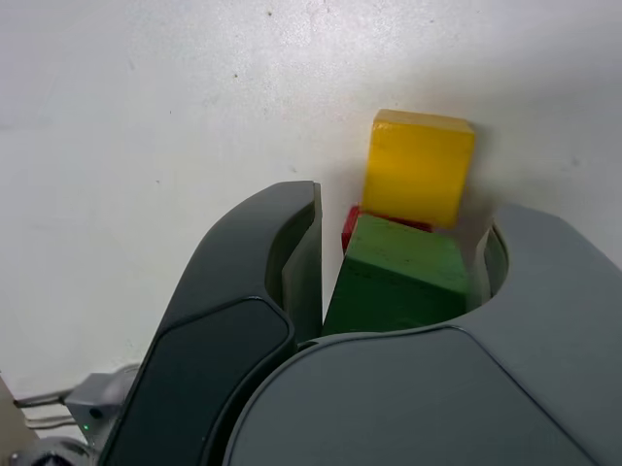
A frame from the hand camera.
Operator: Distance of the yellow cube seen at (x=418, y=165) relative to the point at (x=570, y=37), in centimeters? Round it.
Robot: That's roughly 8 centimeters.
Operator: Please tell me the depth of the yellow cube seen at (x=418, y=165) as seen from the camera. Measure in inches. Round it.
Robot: 6 inches or so.
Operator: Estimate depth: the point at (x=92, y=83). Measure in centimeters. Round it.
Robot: Roughly 21 centimeters.
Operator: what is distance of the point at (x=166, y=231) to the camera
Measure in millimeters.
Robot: It's 239 millimeters away.
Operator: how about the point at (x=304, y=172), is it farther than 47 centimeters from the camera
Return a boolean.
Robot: false
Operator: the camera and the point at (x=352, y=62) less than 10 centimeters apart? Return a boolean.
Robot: false
